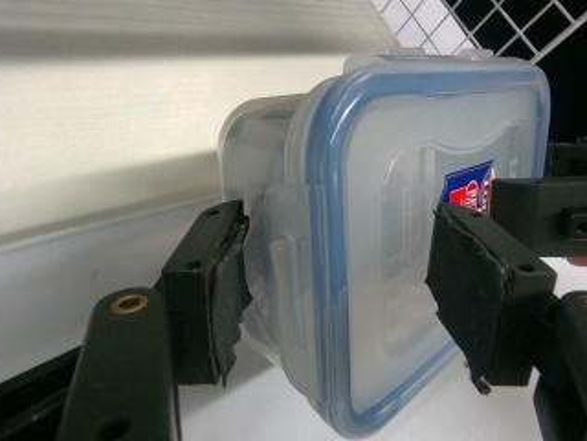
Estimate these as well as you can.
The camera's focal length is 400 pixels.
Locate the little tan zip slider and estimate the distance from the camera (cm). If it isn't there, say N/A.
N/A
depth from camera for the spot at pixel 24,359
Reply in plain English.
13.8 centimeters from the camera.
